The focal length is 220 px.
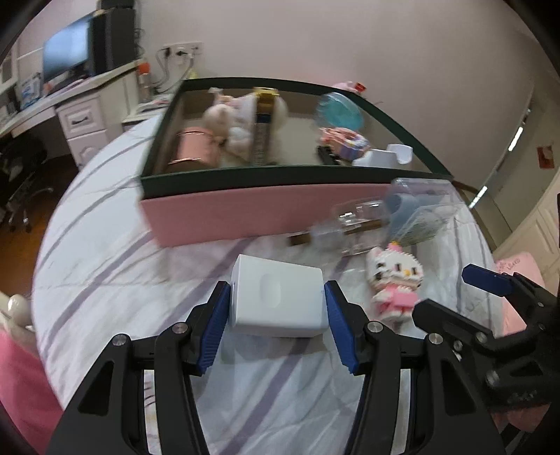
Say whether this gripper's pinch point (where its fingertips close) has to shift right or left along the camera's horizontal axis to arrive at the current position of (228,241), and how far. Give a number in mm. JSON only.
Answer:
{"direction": "left", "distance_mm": 32}

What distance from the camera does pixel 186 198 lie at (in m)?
0.110

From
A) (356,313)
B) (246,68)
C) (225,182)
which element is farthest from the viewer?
(246,68)

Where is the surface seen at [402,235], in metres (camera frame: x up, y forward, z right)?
(-0.004, 0.146, 0.098)

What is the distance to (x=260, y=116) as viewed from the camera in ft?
0.450

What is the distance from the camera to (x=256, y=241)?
15.0 cm

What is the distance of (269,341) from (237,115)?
172 mm

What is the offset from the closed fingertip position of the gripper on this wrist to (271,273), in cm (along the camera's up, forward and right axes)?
(1.3, -2.3, -0.2)

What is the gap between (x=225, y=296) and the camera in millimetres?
102

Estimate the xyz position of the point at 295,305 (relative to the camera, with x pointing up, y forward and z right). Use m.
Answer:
(-0.037, 0.101, 0.010)

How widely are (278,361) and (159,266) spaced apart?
94mm

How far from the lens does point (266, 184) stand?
0.120 meters

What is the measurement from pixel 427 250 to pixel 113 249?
0.269 metres

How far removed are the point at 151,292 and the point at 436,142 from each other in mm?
2274

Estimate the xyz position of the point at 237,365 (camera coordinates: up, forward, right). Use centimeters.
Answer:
(-7.1, 9.7, -2.0)

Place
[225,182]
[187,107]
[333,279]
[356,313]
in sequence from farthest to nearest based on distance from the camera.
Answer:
1. [187,107]
2. [333,279]
3. [225,182]
4. [356,313]

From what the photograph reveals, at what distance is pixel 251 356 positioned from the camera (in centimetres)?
10.1

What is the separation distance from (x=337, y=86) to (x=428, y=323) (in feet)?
4.396

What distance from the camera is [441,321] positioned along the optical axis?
0.081 metres

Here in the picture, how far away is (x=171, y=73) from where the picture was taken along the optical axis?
3.071 ft

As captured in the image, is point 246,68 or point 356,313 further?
point 246,68

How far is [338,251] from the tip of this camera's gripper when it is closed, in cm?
5.8

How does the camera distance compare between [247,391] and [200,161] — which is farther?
[200,161]

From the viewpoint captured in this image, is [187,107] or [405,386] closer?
[405,386]

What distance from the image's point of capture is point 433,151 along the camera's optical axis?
156.7 cm

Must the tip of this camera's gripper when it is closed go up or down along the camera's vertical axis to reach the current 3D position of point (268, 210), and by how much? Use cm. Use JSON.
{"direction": "up", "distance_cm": 4.7}

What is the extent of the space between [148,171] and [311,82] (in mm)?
1395
